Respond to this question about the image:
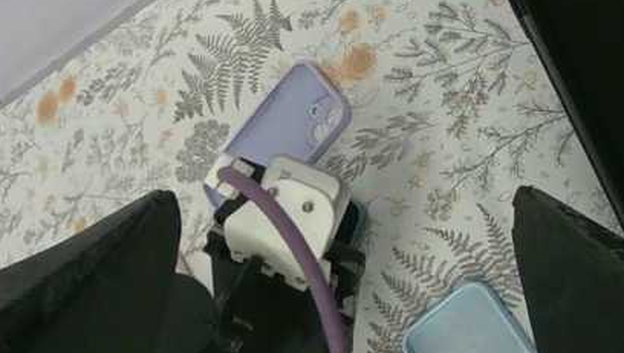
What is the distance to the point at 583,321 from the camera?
105 millimetres

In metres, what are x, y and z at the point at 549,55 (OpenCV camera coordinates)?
(0.102, -0.052, 0.275)

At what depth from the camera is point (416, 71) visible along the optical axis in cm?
49.3

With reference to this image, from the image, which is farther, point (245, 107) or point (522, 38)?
point (245, 107)

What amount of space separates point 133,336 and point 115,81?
624mm

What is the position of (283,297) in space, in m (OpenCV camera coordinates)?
(-0.015, 0.065, 0.369)

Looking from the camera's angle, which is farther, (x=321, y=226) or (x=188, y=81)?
(x=188, y=81)

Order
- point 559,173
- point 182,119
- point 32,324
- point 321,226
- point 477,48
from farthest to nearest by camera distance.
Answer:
point 182,119, point 477,48, point 559,173, point 321,226, point 32,324

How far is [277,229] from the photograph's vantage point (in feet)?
1.065

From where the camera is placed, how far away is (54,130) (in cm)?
76.1

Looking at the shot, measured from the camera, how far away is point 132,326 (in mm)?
122

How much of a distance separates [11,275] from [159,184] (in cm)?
55.3

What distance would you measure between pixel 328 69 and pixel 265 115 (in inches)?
2.82

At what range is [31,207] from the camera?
0.765 m

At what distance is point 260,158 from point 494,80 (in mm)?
214

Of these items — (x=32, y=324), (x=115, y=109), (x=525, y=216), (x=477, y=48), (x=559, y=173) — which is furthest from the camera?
(x=115, y=109)

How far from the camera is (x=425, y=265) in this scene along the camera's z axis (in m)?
0.470

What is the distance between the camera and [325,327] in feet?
1.132

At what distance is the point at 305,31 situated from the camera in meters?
0.562

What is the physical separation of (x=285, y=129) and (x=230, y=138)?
62 millimetres

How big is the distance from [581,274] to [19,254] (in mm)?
761

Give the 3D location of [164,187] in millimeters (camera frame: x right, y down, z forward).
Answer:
(-139, 9, 640)

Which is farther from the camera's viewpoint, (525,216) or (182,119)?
(182,119)
